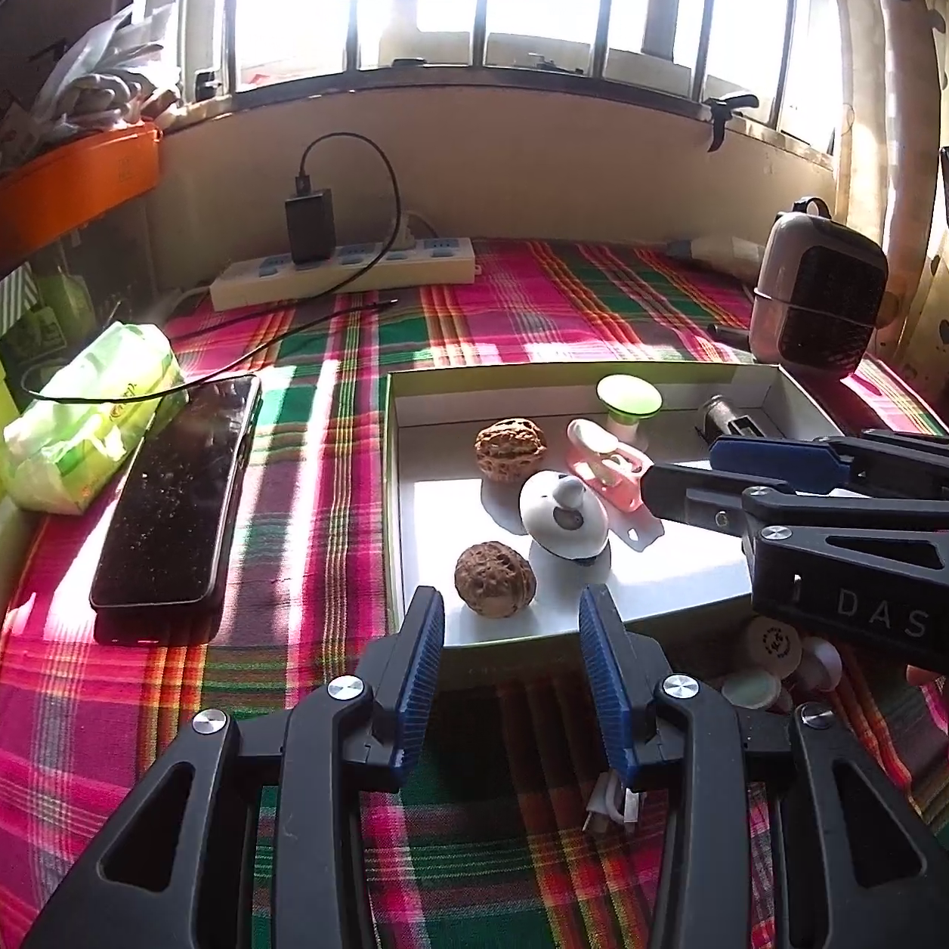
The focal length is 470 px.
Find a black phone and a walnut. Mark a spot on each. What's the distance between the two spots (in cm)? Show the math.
Black phone: pixel (168, 538), depth: about 17.1 cm
Walnut: pixel (496, 582), depth: about 15.5 cm
Offset across the image: about 15.2 cm
Depth offset = 17.1 - 15.5 = 1.6 cm
Distance = sqrt(offset across the image^2 + depth offset^2) = sqrt(15.2^2 + 1.6^2) = 15.3 cm
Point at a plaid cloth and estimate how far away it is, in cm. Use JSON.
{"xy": [479, 854], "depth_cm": 11.0}
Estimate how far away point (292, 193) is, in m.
0.41
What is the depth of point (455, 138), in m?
0.41
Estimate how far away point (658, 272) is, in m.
0.48
